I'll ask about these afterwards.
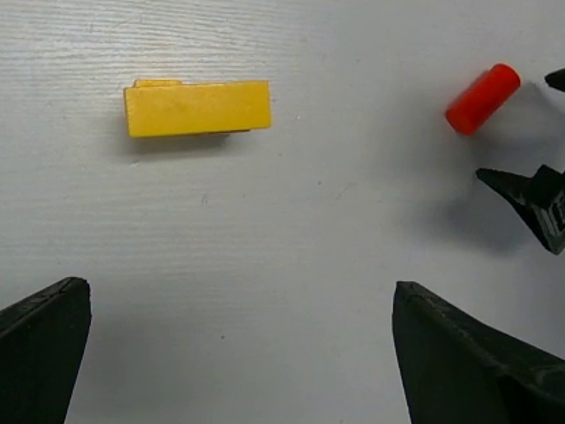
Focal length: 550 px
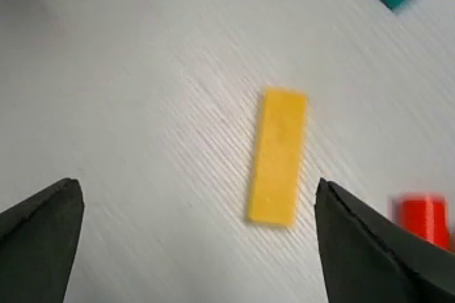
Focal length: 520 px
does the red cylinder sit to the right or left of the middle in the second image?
right
